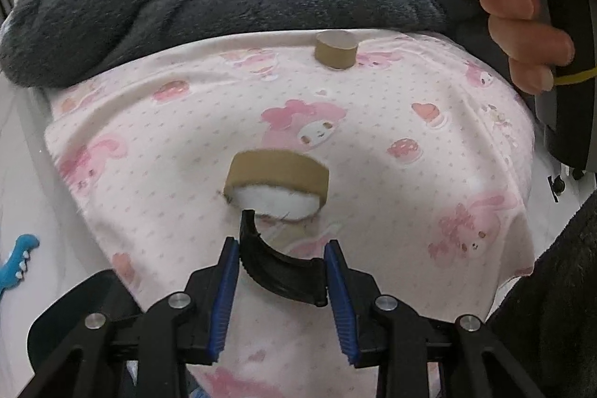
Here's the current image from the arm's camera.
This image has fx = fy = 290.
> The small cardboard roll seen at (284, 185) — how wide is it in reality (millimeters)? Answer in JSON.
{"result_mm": 48}
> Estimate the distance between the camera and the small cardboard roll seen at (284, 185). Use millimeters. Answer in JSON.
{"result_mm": 128}
